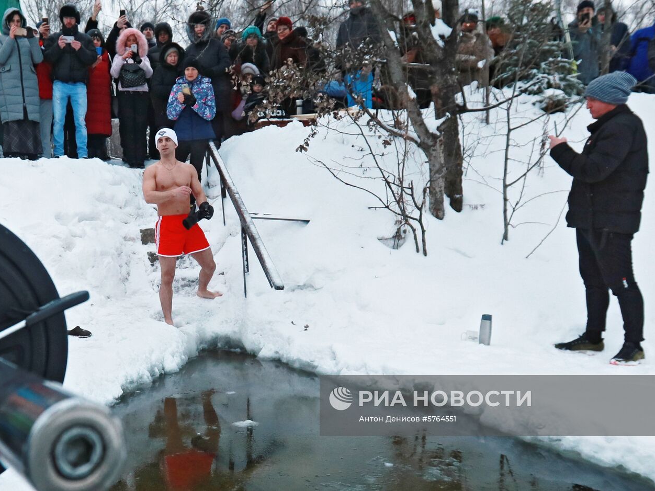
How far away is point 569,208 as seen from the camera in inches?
198

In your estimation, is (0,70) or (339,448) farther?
(0,70)

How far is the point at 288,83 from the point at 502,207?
2.89 m

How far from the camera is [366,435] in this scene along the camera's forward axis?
411 centimetres

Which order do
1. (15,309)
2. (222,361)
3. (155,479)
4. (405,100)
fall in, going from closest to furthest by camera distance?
(15,309) → (155,479) → (222,361) → (405,100)

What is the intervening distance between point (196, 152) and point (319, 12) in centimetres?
244

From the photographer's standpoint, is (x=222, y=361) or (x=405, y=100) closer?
(x=222, y=361)

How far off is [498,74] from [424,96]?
118cm

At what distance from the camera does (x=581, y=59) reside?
31.8 ft

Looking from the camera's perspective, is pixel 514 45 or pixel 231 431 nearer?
pixel 231 431

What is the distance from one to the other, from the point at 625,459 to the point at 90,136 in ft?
24.4

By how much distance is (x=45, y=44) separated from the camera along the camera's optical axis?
26.2 ft

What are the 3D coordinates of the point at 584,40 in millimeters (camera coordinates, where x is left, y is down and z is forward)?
(-3786, -3021, 9671)

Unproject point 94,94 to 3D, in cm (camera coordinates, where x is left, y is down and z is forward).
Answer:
(300, -194, 839)

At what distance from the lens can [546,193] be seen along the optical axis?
7.86 m

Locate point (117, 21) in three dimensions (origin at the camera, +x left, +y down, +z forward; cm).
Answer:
(284, -303, 881)

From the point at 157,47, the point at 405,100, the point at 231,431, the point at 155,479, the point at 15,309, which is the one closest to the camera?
the point at 15,309

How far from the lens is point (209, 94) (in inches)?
320

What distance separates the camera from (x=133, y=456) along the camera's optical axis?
377 centimetres

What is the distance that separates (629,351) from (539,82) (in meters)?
5.53

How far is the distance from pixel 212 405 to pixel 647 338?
130 inches

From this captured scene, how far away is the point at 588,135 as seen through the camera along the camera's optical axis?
8.78 m

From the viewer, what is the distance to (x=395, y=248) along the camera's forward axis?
23.2 feet
